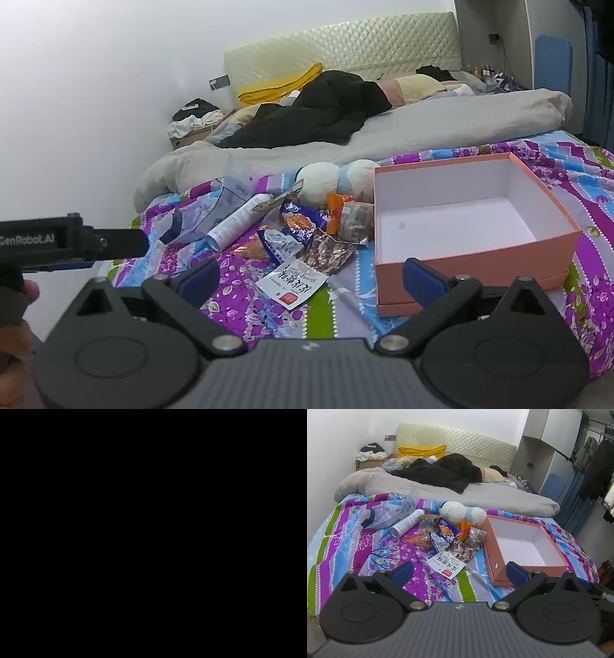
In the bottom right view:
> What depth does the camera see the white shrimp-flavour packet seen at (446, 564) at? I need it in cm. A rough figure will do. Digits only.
53
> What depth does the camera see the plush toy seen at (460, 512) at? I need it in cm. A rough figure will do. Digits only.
69
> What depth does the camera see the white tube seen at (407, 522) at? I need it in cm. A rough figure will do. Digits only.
61
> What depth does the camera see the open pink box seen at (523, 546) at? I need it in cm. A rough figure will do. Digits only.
73
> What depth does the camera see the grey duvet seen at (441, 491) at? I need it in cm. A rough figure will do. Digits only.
91
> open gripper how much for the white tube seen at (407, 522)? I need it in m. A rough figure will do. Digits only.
0.06
